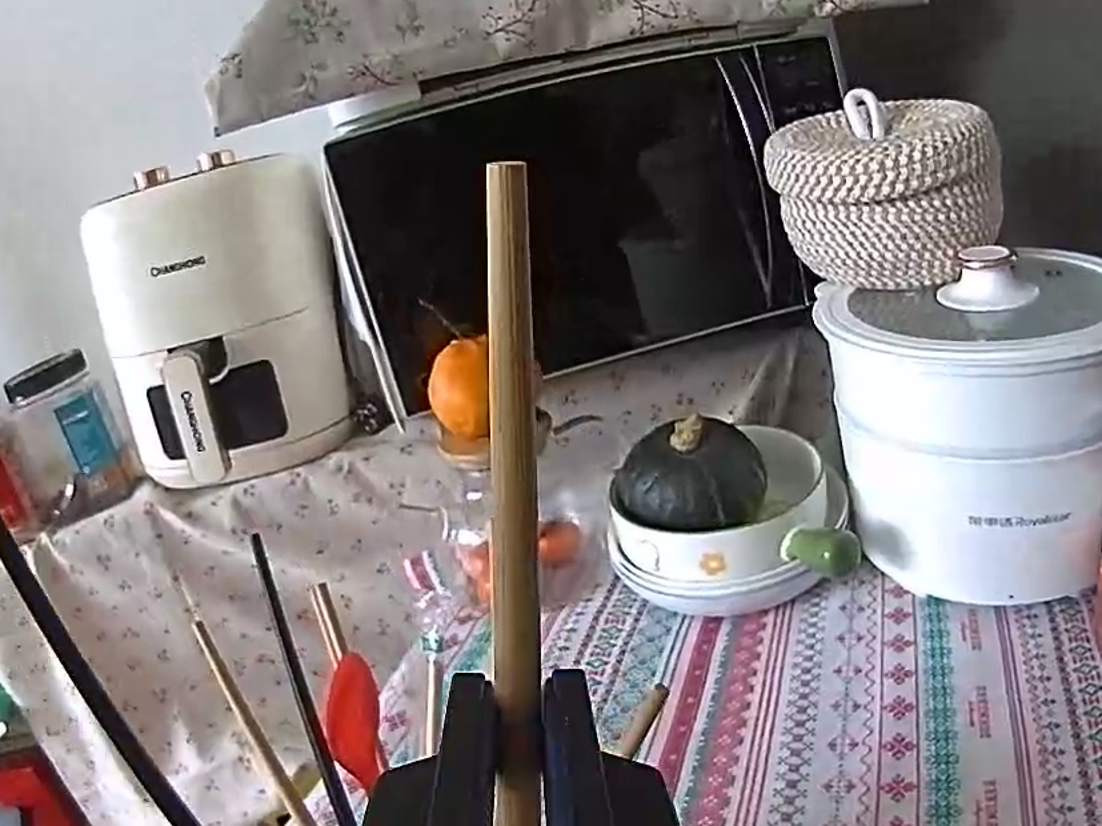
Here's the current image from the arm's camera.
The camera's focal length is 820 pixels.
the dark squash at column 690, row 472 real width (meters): 0.098
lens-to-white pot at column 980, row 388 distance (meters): 0.386
